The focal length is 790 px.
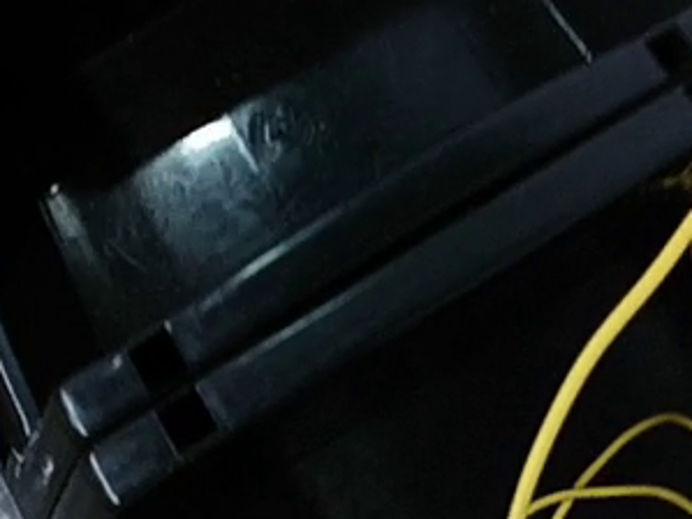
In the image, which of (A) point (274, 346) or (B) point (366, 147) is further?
(B) point (366, 147)

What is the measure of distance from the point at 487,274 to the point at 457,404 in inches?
2.98

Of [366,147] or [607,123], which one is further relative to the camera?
[366,147]

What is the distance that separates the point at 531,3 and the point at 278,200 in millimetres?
84

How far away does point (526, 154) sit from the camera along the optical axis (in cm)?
11.0

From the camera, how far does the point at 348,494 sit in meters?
0.174

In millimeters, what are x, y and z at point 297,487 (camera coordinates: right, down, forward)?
(-12, 51, 176)

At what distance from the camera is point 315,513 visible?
0.570ft

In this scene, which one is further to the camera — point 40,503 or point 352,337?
point 40,503

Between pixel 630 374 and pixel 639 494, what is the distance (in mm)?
28

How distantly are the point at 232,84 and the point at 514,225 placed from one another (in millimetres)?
117

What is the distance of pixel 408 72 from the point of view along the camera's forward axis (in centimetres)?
19.9

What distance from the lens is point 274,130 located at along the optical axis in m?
0.199

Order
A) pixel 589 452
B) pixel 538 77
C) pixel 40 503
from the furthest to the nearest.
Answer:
pixel 538 77, pixel 589 452, pixel 40 503

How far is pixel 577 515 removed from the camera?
0.546 ft

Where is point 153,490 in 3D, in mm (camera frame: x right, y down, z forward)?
(-27, 31, 106)

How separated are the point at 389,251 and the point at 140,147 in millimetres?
114

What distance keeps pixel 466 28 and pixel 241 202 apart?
0.239 feet

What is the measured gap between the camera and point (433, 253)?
0.107m

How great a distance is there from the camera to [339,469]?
6.90 inches

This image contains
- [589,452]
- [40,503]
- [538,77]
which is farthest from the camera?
[538,77]

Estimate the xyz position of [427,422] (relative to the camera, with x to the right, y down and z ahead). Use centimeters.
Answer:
(1.8, 3.7, 17.5)

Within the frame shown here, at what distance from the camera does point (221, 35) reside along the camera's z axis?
207 millimetres
